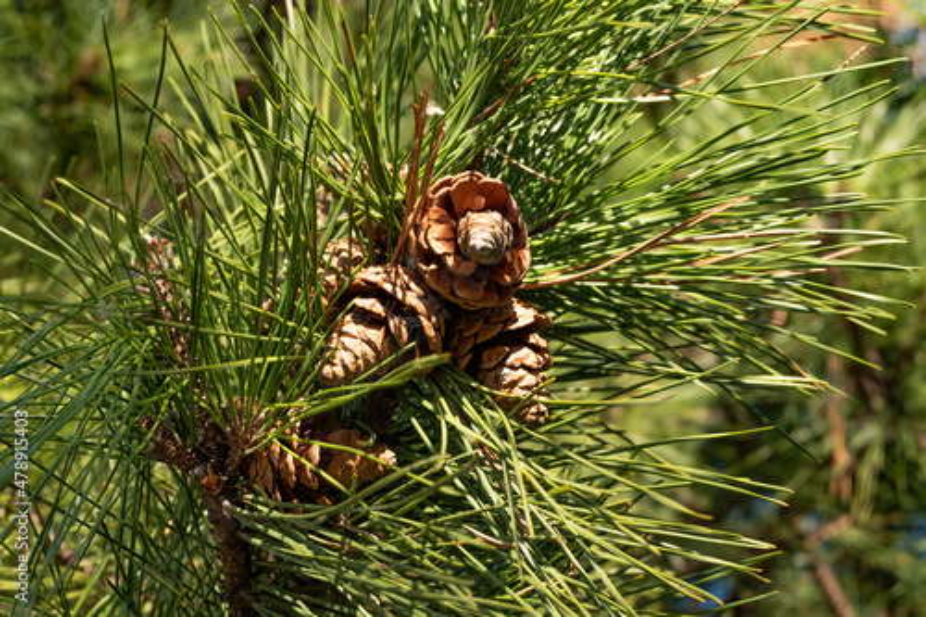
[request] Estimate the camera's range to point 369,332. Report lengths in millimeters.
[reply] About 514mm
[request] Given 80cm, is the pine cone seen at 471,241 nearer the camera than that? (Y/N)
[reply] Y
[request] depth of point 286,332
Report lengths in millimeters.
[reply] About 502mm
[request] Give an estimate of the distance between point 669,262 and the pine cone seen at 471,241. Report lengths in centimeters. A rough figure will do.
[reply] About 12cm
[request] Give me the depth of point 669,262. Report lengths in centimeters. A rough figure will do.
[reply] About 60cm
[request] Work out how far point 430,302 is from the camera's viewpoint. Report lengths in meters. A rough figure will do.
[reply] About 0.53m
